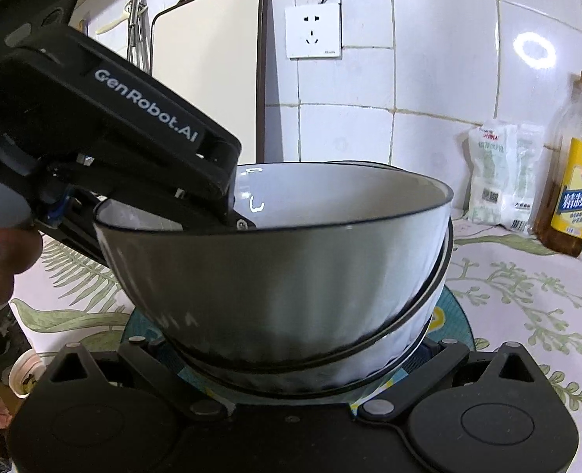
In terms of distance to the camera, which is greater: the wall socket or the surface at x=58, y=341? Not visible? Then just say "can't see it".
the wall socket
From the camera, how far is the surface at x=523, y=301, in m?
around 0.21 m
